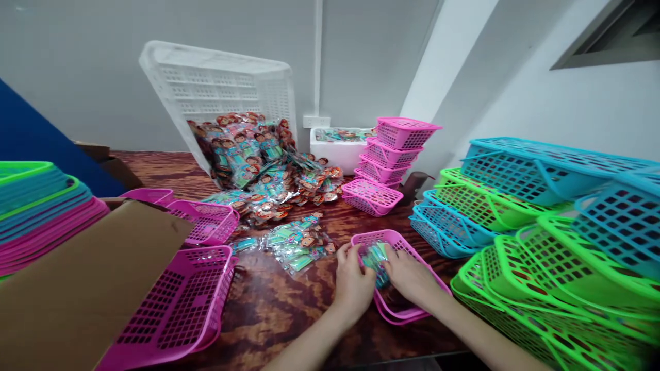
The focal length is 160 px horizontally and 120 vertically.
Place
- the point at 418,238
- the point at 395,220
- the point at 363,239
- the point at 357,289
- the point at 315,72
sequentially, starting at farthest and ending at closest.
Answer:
the point at 315,72 → the point at 395,220 → the point at 418,238 → the point at 363,239 → the point at 357,289

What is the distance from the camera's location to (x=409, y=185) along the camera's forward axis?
604 millimetres

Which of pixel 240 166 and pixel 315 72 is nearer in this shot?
pixel 240 166

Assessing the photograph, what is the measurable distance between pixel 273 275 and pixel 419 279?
0.329 m

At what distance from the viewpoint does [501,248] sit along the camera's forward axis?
0.298m

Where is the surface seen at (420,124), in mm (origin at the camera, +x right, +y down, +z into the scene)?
(313, -266, 527)

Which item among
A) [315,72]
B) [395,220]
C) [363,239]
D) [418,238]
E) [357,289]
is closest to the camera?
[357,289]

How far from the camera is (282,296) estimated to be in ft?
1.191

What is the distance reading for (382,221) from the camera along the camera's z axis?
23.85 inches

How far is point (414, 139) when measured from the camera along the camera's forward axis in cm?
52.8

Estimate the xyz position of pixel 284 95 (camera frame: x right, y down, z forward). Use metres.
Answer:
(-0.171, -0.506, 0.683)

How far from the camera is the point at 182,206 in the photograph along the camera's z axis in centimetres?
50.7

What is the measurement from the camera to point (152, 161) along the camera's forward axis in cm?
96.4

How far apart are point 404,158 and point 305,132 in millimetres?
794

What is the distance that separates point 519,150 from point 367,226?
0.447 meters

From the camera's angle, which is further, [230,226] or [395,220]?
[395,220]

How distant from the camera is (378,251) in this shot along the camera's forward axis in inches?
16.28

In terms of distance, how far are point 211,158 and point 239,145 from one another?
5.21 inches

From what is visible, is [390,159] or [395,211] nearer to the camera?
[390,159]

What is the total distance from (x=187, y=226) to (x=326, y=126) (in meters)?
0.989

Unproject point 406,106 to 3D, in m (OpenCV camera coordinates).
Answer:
(0.492, -0.629, 0.964)

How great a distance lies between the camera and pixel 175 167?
36.62 inches

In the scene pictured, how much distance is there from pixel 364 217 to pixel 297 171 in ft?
1.176
